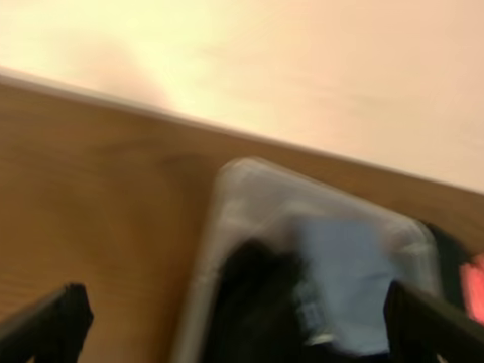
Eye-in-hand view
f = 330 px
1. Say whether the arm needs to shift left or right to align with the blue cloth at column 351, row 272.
right
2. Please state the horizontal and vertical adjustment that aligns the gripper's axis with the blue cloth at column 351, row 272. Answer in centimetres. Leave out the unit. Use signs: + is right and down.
[14.6, 19.7]
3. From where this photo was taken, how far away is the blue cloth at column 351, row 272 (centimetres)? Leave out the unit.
39.0
